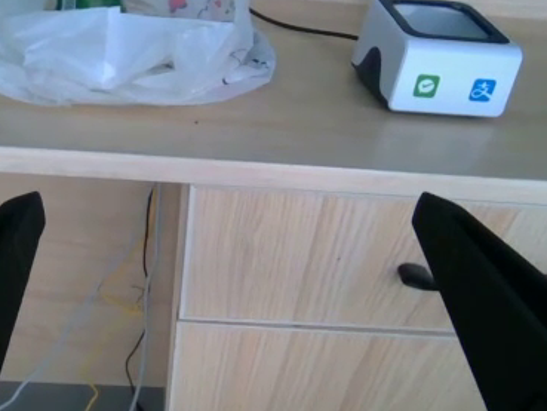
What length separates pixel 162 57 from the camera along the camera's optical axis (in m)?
0.272

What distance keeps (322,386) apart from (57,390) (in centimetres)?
86.5

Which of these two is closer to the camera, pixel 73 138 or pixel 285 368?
pixel 73 138

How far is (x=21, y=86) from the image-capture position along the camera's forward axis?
319mm

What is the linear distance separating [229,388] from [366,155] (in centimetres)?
24.9

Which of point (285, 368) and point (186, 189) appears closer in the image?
point (186, 189)

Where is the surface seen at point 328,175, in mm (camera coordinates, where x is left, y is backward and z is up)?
(-32, -311, 18)

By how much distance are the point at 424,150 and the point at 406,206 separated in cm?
4.3

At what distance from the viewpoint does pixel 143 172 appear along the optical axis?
0.288 metres

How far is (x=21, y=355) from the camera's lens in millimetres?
1027

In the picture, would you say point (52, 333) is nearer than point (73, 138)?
No

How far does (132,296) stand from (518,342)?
93.0cm

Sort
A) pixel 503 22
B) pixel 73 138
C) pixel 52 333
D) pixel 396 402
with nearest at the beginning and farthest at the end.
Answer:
1. pixel 73 138
2. pixel 396 402
3. pixel 503 22
4. pixel 52 333

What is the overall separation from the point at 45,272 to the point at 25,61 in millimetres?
745

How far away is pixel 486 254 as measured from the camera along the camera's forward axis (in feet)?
0.370

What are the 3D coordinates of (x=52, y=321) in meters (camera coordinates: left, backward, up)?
(0.480, -0.970, -0.252)

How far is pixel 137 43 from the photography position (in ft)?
0.847

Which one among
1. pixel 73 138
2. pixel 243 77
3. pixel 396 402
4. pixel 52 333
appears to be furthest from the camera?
pixel 52 333

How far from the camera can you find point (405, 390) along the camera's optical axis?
466 millimetres

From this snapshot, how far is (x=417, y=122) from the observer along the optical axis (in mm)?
397

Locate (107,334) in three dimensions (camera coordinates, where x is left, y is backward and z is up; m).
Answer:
(0.368, -1.004, -0.287)

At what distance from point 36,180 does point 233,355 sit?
0.546m

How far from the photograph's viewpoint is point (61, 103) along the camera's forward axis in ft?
1.059
